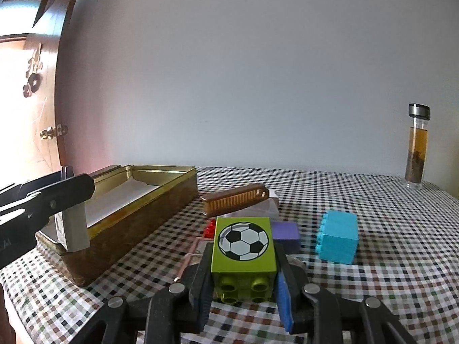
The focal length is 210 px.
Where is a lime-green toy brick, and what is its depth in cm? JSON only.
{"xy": [244, 266], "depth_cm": 9.3}
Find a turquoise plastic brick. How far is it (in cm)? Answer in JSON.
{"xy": [337, 239], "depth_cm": 18.3}
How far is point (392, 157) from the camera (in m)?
0.464
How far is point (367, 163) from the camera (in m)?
0.493
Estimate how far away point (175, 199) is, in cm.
31.0
